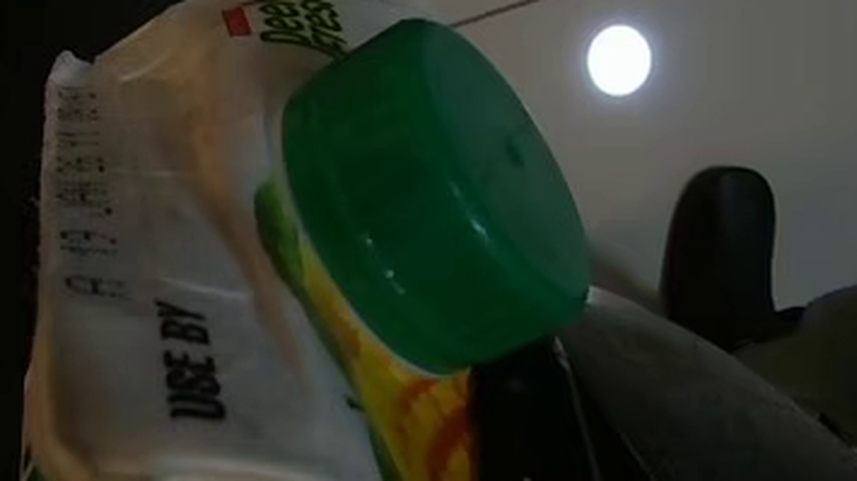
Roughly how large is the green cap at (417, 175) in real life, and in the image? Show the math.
True size: about 2.5 cm
Opposite edges: (347, 59), (518, 343)
Size in the image = sqrt((518 - 347)^2 + (343 - 59)^2) = 332 px
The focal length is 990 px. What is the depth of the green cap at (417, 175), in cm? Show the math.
Distance = focal length * true size / size in the image = 990 * 2.5 / 332 = 7.5 cm
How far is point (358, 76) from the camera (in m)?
0.075
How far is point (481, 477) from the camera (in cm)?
7.4
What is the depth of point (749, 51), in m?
0.639
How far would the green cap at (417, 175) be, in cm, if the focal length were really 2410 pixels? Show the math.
Distance = focal length * true size / size in the image = 2410 * 2.5 / 332 = 18.1 cm
